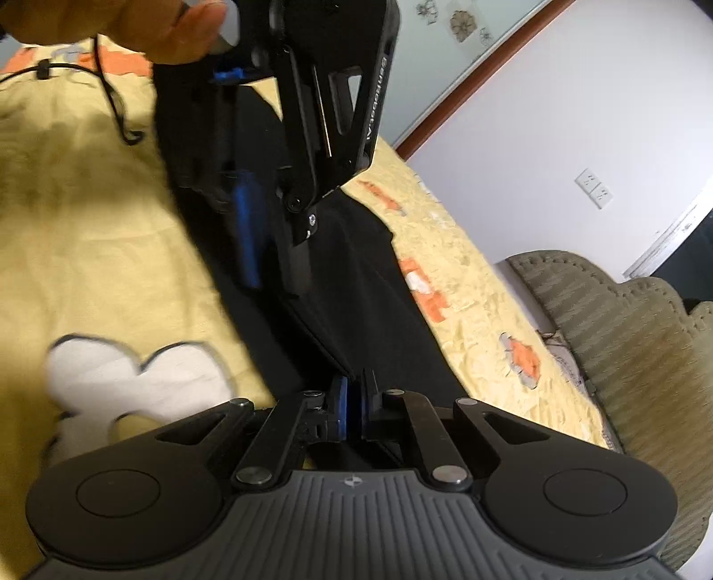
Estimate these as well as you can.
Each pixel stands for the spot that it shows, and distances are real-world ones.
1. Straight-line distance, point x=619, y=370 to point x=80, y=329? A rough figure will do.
Straight line: 156 cm.
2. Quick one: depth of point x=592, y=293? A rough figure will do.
Roughly 114 cm from the viewpoint.
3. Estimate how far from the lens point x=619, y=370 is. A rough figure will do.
105 cm.
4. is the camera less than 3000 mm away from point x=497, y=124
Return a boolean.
true
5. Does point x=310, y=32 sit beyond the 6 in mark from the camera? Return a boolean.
false
